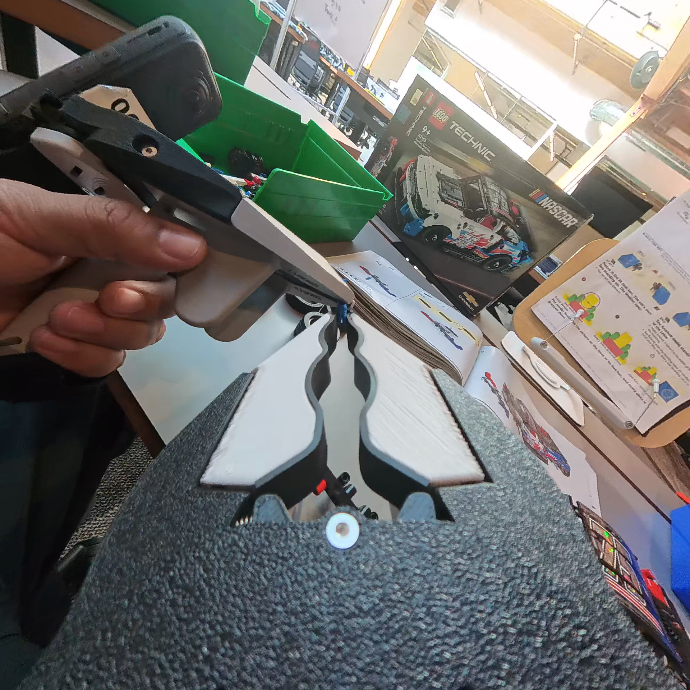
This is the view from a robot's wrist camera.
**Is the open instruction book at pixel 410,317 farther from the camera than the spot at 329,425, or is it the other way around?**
The open instruction book at pixel 410,317 is further away.

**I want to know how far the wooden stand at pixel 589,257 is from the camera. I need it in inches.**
The camera is 20.6 in from the wooden stand at pixel 589,257.

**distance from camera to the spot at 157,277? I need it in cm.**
14.3 cm from the camera.

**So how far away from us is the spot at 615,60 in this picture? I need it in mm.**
Estimated at 4462 mm.

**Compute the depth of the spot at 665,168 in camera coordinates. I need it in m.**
I'd say 4.721 m.

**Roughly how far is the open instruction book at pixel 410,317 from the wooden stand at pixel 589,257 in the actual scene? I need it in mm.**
It's about 395 mm.

